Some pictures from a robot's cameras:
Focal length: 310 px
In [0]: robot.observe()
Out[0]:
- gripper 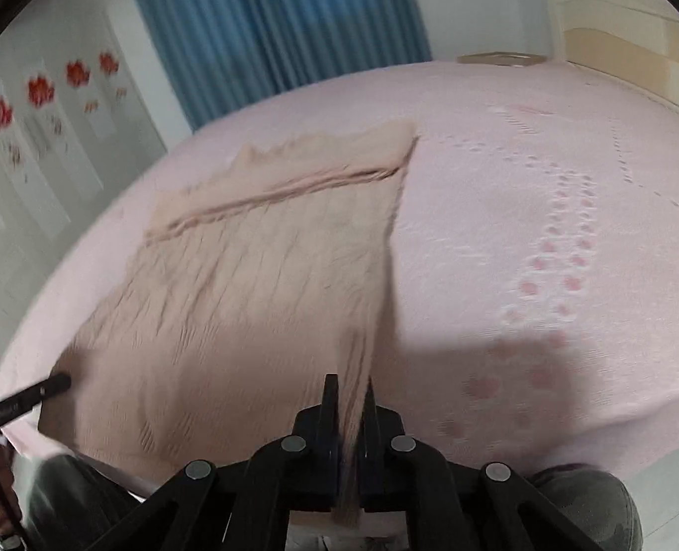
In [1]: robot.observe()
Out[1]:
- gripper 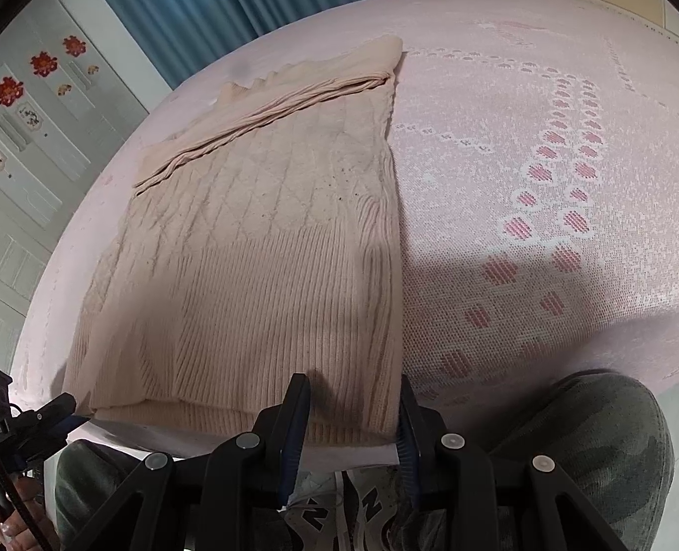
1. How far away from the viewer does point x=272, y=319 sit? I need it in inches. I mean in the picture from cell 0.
7.7 inches
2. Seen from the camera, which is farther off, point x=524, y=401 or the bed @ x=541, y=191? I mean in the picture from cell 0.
the bed @ x=541, y=191
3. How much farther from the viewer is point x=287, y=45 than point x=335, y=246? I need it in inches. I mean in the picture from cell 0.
56.1 inches
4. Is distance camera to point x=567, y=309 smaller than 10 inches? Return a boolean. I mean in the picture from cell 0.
true
